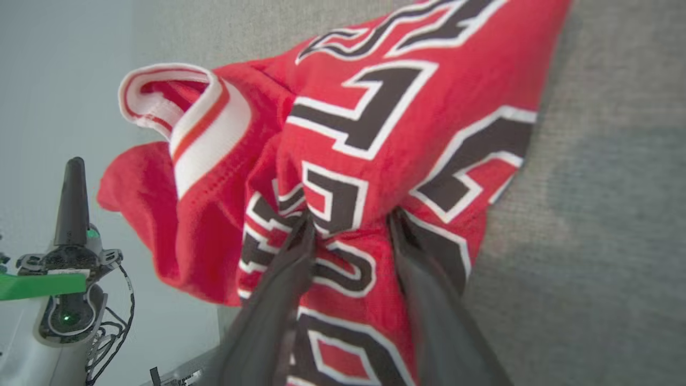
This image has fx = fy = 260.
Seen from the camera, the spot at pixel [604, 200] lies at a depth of 7 centimetres.
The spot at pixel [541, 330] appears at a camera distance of 8 centimetres.
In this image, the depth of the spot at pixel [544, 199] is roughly 8 centimetres.
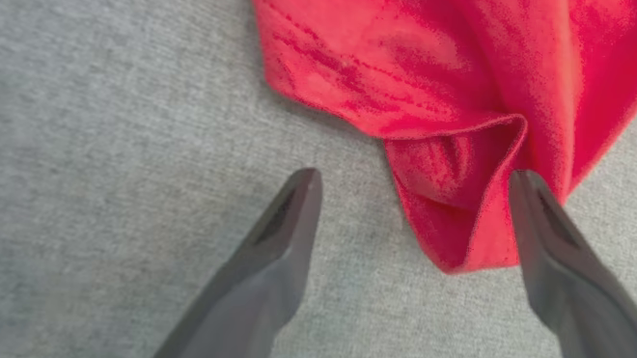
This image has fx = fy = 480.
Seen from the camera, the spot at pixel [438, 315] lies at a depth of 14 centimetres.
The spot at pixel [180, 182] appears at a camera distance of 11 centimetres.
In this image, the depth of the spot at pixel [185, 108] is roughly 11 centimetres.
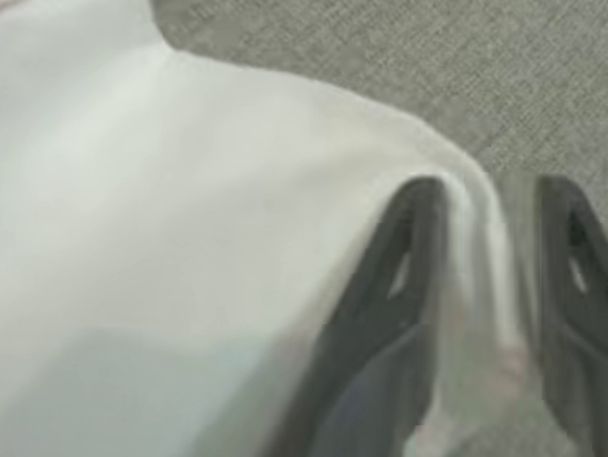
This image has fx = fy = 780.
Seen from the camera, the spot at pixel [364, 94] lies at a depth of 14 centimetres.
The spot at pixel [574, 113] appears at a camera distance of 15 centimetres.
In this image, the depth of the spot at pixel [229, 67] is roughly 13 centimetres.
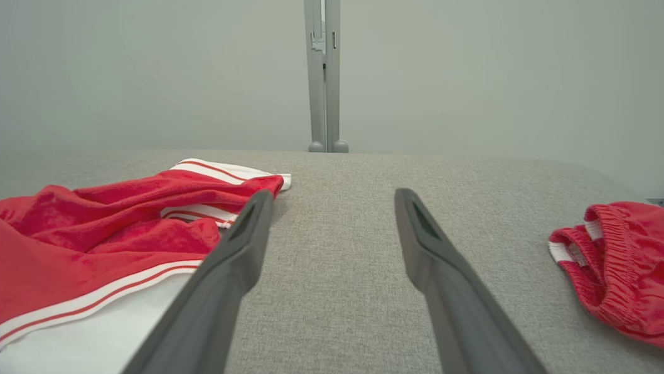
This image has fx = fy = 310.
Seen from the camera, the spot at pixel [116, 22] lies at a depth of 62 centimetres.
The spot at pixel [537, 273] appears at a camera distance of 25 centimetres.
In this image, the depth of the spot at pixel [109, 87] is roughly 69 centimetres.
